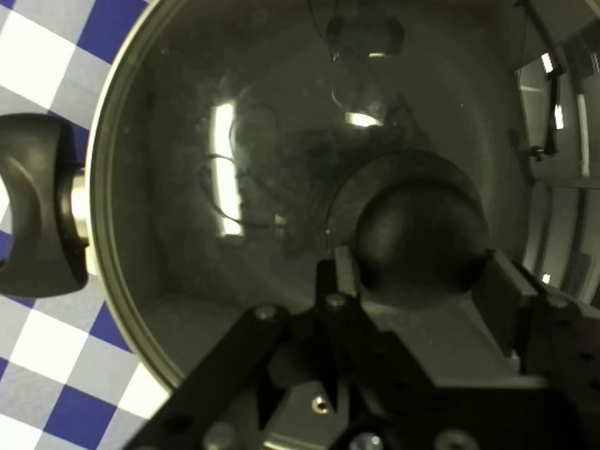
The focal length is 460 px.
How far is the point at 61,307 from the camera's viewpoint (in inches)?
12.97

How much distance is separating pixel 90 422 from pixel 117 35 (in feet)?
0.891

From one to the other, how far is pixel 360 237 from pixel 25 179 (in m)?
0.143

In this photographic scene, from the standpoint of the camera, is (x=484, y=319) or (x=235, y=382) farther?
(x=484, y=319)

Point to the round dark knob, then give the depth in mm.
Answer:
(420, 228), 152 mm

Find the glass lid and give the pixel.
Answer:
[292, 175]

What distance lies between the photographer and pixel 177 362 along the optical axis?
0.219 metres

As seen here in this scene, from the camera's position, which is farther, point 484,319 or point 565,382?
point 484,319

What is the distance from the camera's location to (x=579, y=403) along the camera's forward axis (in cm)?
8.0

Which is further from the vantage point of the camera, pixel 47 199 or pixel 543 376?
pixel 47 199

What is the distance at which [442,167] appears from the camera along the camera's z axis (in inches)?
6.63

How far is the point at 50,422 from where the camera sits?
34.8cm

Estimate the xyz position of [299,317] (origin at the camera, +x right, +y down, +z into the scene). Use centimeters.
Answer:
(0.0, 2.5, 12.6)

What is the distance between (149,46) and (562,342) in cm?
18.2

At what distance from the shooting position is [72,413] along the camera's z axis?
13.65 inches

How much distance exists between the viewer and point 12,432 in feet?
1.147

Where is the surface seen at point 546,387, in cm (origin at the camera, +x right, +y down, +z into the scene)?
(5.3, 3.5, 9.6)

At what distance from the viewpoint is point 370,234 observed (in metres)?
0.156

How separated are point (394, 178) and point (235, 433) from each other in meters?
0.104
